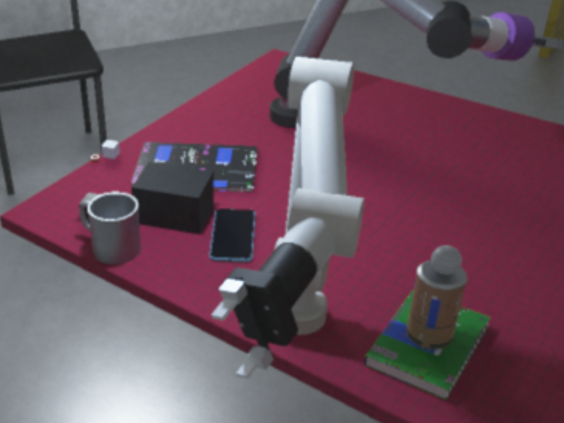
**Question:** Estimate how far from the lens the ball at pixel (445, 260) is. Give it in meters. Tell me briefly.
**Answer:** Around 1.12 meters.

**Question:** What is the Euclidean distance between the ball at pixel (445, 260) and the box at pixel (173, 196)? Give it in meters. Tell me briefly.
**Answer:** Looks like 0.50 meters.

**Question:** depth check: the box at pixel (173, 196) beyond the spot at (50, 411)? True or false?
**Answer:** False

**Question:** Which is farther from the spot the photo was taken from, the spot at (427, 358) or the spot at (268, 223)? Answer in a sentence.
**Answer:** The spot at (268, 223) is farther.

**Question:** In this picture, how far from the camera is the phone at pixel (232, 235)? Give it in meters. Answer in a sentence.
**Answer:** That's 1.42 meters.

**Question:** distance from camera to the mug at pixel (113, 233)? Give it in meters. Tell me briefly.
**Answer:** 1.31 meters, roughly.

